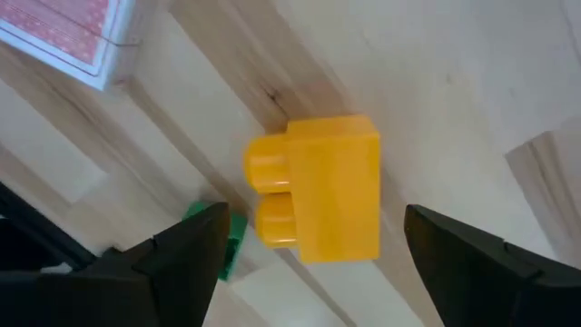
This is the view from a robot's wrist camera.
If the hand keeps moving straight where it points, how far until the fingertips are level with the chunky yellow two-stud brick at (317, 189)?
19mm
